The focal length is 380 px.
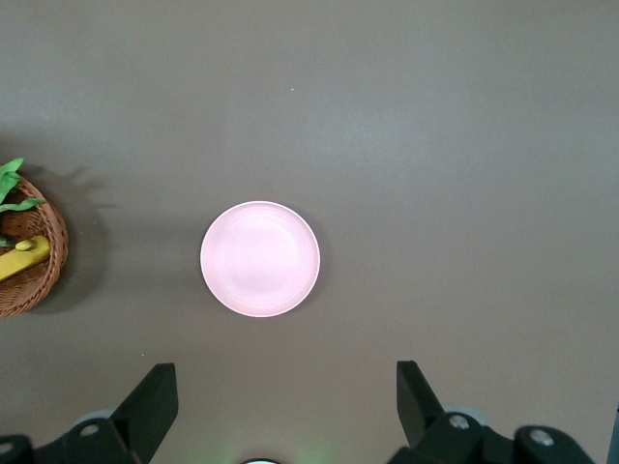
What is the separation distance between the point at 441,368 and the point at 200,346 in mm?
442

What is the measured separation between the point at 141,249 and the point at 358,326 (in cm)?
40.0

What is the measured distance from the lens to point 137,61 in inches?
23.32

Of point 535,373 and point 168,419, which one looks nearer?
point 168,419

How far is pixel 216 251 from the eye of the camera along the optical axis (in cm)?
62.8

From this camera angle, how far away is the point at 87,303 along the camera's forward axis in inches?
25.49

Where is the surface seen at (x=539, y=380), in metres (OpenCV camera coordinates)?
(0.431, 0.278, 0.702)

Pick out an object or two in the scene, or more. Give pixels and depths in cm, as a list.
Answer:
- pink plate [259, 257]: 63.9 cm

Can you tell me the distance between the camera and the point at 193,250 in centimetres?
64.1

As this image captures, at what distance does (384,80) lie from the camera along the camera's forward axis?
611 millimetres

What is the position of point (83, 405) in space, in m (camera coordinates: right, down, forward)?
(-0.415, 0.313, 0.675)

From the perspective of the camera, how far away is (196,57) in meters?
0.59

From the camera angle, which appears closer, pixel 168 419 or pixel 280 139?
pixel 168 419

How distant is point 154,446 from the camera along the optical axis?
126mm

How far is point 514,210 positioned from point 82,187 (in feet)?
2.42

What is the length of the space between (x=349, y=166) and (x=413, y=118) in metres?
0.13

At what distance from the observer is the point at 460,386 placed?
69.7 centimetres

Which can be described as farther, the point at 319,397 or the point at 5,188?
the point at 319,397
